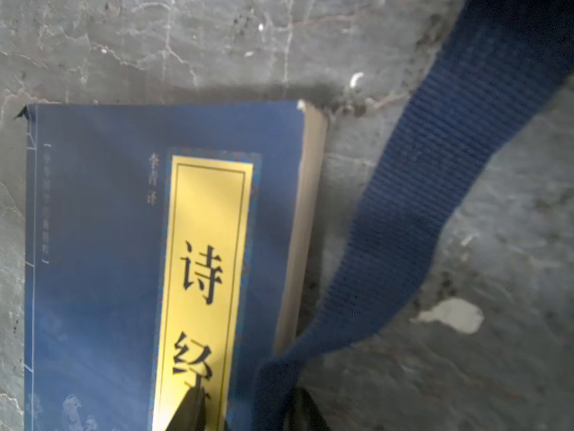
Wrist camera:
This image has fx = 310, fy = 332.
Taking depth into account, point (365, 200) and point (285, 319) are 3.7 cm apart.
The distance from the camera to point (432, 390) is 8.3 cm.
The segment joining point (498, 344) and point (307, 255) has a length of 4.9 cm.
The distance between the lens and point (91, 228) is 11.2 cm.
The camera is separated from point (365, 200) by 8.4 cm.
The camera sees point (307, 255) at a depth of 9.0 cm.
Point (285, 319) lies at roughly 8.5 cm from the camera.
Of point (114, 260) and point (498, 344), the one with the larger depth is point (114, 260).
